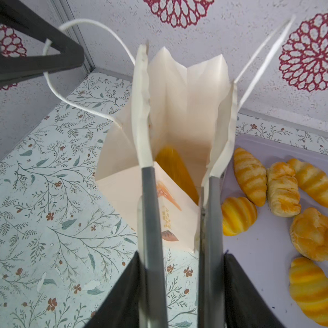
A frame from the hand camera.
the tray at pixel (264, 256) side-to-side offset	Right by 16.2 cm
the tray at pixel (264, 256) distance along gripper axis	18.2 cm
